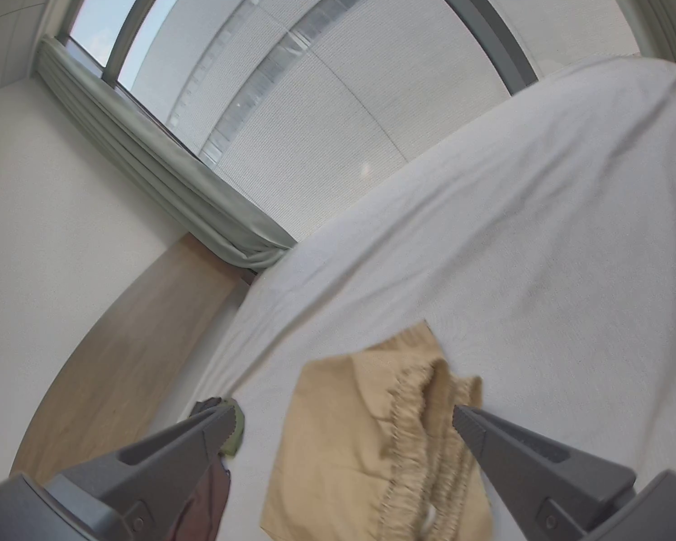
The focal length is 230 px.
1. Estimate the camera's range to pixel x=519, y=236.
247 millimeters
2. What distance is pixel x=230, y=121 from the camera at?
988 millimeters
3. Say whether pixel x=131, y=311 sits closer to the lens than pixel x=405, y=420 does.
No
4. Tell me the distance from the viewpoint to pixel x=481, y=196.
362 millimeters
5. Is it the case that pixel x=523, y=343 is closer to the camera than pixel x=324, y=186?
Yes
